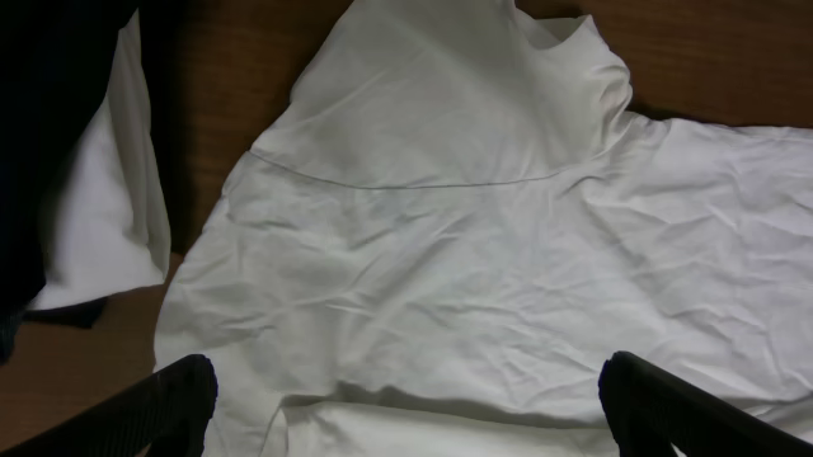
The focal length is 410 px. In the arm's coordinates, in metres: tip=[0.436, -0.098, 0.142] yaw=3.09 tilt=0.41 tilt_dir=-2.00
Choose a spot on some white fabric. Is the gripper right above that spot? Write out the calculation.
White fabric: pixel (475, 230)
Going straight down, the gripper lands at: (367, 266)
Offset right in the image ≈ 0.064 m
Offset up in the image ≈ 0.022 m
Image right, in the arm's axes = (cos(yaw), sin(yaw)) = (cos(3.09), sin(3.09)) = (-0.999, 0.052)
Image up, in the arm's axes = (-sin(yaw), cos(yaw)) = (-0.052, -0.999)
Move = offset right × image right + offset up × image up = 0.064 × (-0.999, 0.052) + 0.022 × (-0.052, -0.999) = (-0.065, -0.019) m
New position = tip + move = (0.436, -0.098) + (-0.065, -0.019) = (0.371, -0.117) m
Length of the move = √((-0.065)² + (-0.019)²) = 0.068 m
Lined up (within 0.02 m)? 0.068 ≥ 0.02, so no
